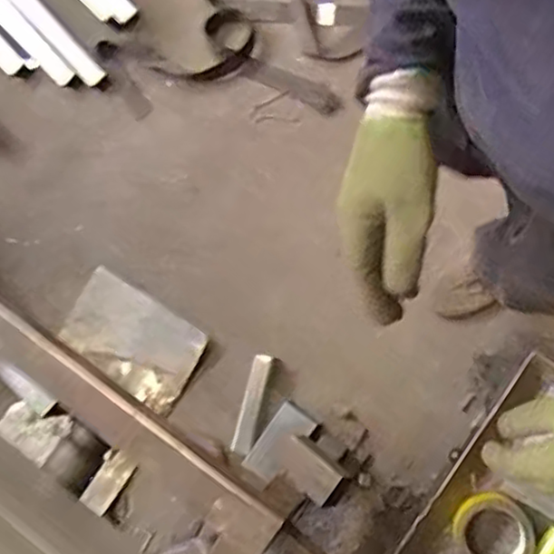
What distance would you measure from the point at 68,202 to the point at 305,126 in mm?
569

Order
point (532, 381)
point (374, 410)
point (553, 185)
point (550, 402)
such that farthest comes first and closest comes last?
point (374, 410)
point (532, 381)
point (550, 402)
point (553, 185)

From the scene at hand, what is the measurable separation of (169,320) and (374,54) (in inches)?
44.70

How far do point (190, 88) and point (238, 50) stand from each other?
0.15 metres

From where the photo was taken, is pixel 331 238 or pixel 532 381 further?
pixel 331 238

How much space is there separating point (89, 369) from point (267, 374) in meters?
0.61

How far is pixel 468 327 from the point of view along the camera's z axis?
4.640 feet

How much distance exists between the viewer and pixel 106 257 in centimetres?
156.5

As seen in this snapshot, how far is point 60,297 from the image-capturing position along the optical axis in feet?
5.16

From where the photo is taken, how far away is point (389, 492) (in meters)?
1.36

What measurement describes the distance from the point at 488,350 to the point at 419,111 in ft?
3.15

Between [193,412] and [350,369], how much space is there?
34.1 centimetres

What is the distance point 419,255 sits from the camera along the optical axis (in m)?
0.50

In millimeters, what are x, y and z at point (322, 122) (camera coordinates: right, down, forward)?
(103, -347, 1527)

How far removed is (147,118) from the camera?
5.312 ft

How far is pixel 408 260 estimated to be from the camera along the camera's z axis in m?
0.50

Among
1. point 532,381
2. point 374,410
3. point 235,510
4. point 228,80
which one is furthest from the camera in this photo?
point 228,80

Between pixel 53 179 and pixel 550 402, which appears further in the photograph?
pixel 53 179

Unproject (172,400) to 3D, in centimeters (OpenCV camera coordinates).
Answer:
(-22.2, 26.4, 149.0)

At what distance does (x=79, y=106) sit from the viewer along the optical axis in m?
1.65

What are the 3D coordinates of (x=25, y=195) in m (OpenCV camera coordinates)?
(-0.562, -0.184, 1.587)

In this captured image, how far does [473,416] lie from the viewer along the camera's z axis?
1.37m

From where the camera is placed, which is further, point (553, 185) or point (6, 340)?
point (6, 340)
